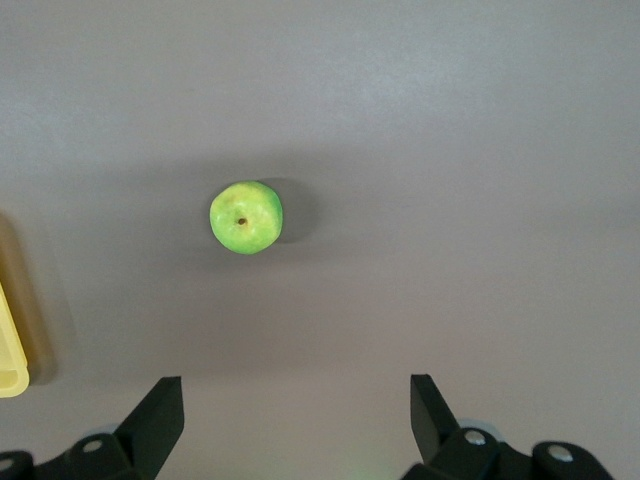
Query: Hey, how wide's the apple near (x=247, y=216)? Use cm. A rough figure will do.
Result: About 8 cm across.
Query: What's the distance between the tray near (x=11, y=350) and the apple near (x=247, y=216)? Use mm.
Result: I'd say 380 mm.
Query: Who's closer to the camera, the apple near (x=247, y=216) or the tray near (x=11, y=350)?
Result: Should be the apple.
